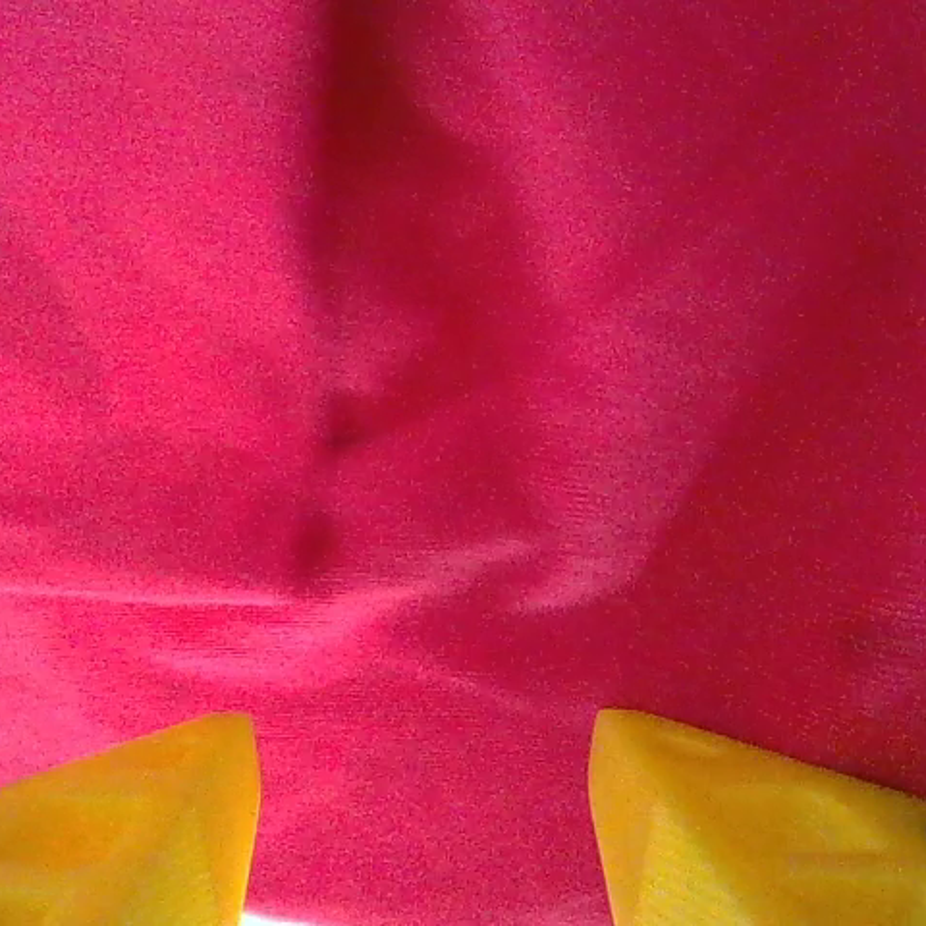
In the camera picture, the vertical way to aim at the cloth at pixel (x=421, y=384) is up.
The gripper's remaining advance to be level with the cloth at pixel (x=421, y=384) is 1.6 centimetres.
